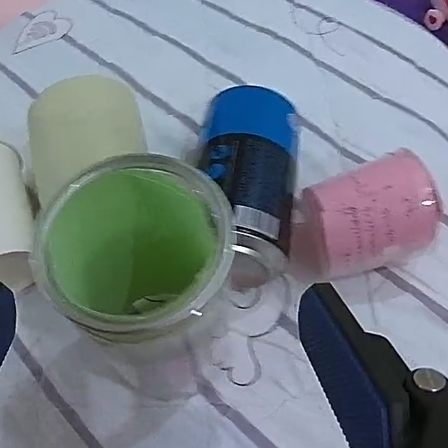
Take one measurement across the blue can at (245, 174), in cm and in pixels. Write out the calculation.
Actual span ~ 12.2 cm
Opposite edges: (239, 288), (251, 85)
Span in the image = sqrt((251 - 239)**2 + (288 - 85)**2) = 203 px
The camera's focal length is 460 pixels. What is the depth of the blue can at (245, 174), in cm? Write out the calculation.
Distance = focal length * actual span / span in the image = 460 * 12.2 / 203 = 27.6 cm
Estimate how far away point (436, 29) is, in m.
0.58
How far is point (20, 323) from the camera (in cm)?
26.6
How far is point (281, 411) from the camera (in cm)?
21.3
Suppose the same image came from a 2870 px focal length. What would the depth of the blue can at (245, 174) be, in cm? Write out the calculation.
Distance = focal length * actual span / span in the image = 2870 * 12.2 / 203 = 172.5 cm
